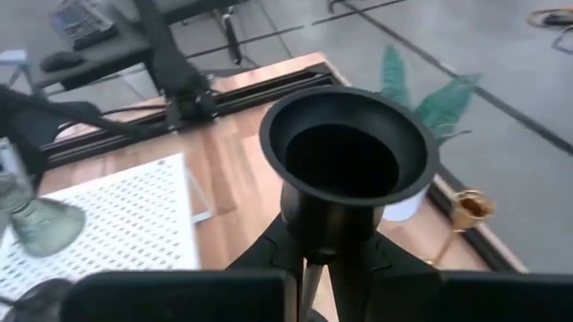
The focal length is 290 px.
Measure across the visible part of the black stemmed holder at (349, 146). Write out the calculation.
Physical size ≈ 3.9 cm
Edges: (260, 130), (374, 232)
Size in pixels = √((374 - 260)² + (232 - 130)²) = 153 px
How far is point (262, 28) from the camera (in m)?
3.26
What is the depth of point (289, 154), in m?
0.09
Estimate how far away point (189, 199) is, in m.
0.38
